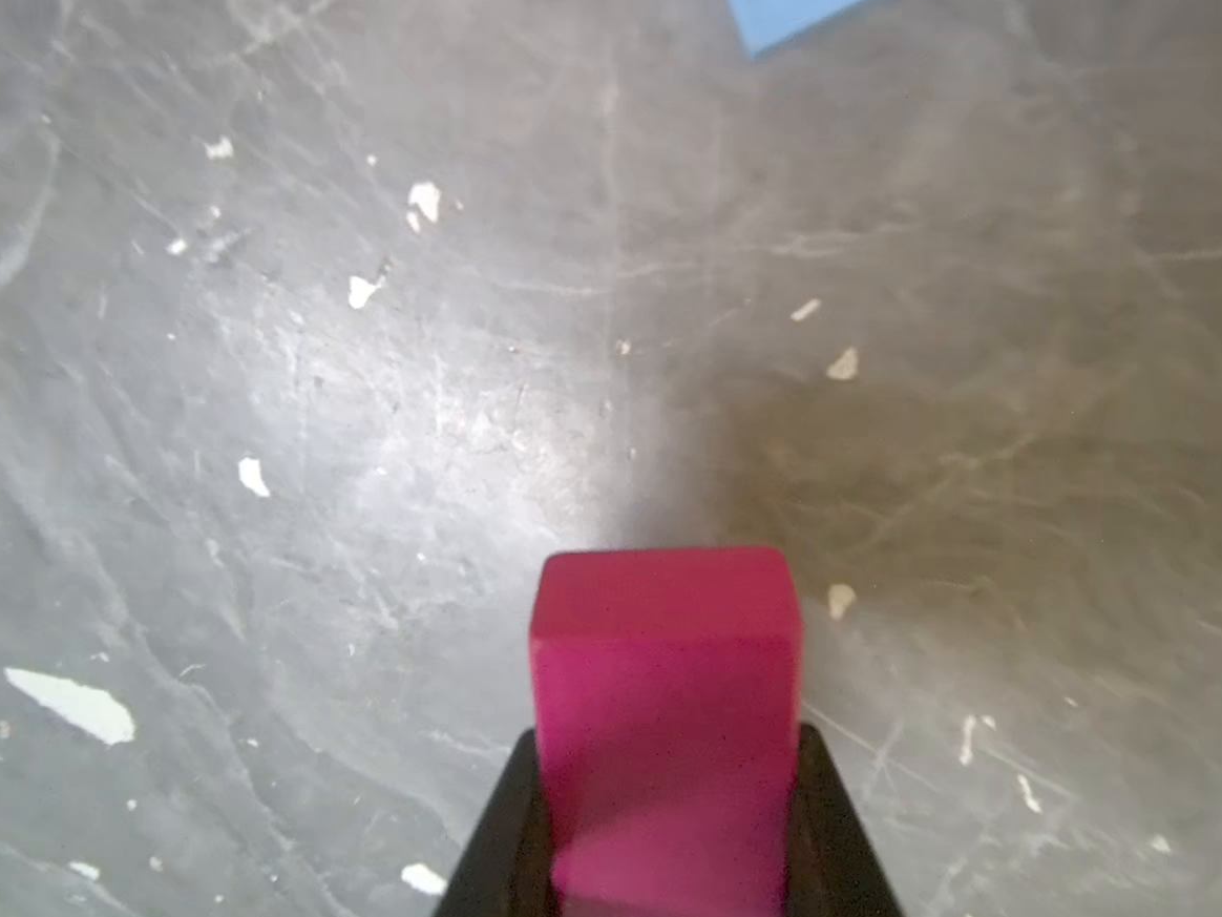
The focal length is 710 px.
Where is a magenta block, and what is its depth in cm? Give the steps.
Location: (665, 634)
Edge pixels: (542, 769), (795, 769)
Size in the image = 795 - 542 = 253 px
Actual size ≈ 2.8 cm
Depth = focal length × actual size / size in the image = 710 × 2.8 / 253 = 7.9 cm
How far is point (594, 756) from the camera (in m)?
0.077
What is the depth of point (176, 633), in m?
0.132
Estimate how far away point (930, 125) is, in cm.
9.3
